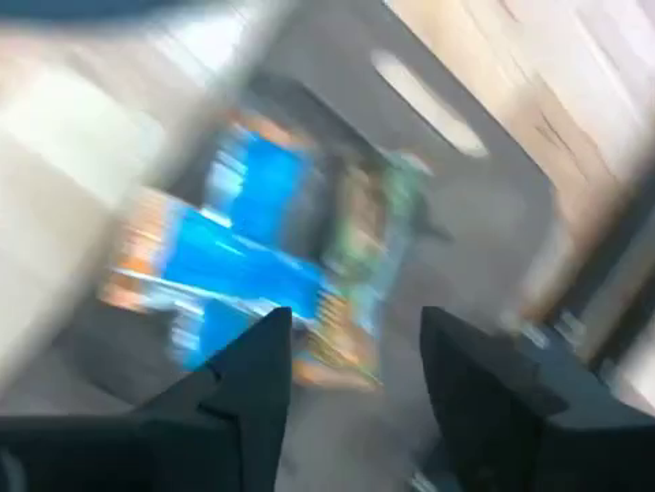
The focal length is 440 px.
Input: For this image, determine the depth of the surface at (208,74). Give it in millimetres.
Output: Roughly 209 millimetres.
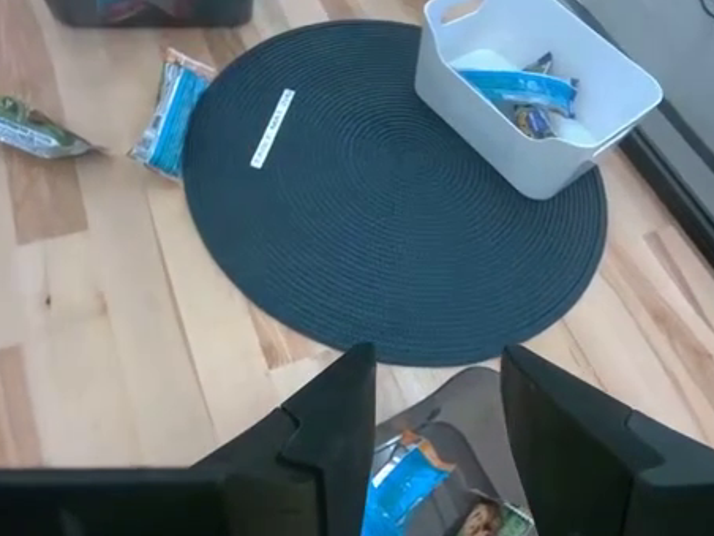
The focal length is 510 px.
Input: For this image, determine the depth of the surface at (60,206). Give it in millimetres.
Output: Roughly 394 millimetres.
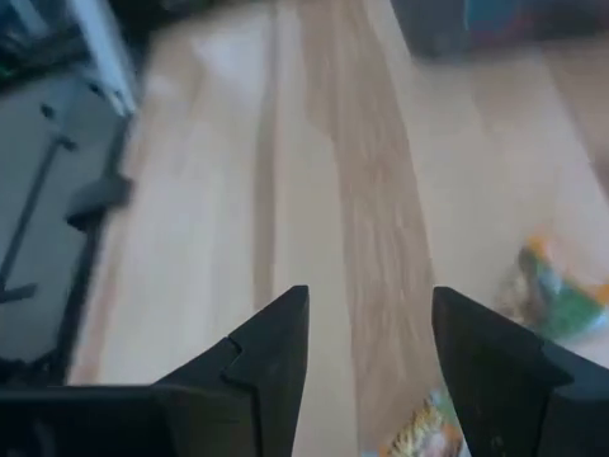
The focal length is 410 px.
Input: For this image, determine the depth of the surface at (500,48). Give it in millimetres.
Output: Roughly 249 millimetres.
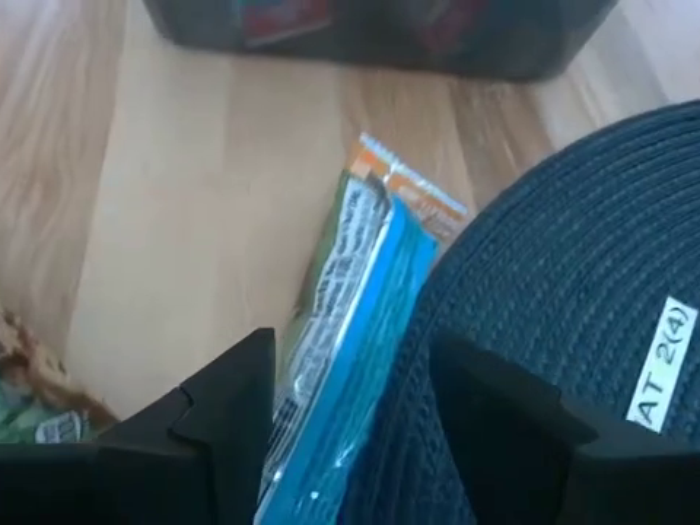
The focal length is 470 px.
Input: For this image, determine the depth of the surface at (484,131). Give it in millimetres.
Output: Roughly 187 millimetres.
